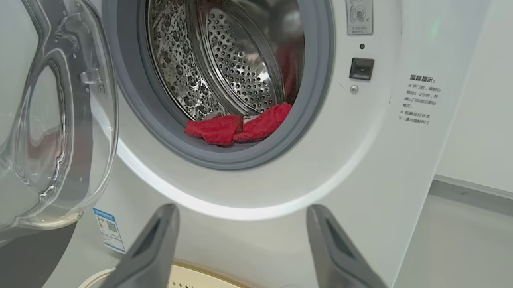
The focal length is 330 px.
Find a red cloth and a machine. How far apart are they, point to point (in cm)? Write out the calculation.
Red cloth: pixel (216, 129), depth ≈ 50.4 cm
Machine: pixel (221, 12), depth ≈ 67.6 cm
Offset in the image plane ≈ 27.5 cm
Depth offset = 67.6 - 50.4 = 17.2 cm
Total distance = √(offset in the image plane² + depth offset²) = √(27.5² + 17.2²) = 32.4 cm
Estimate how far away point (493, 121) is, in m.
0.74
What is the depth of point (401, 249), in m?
0.38
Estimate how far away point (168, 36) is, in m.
0.66
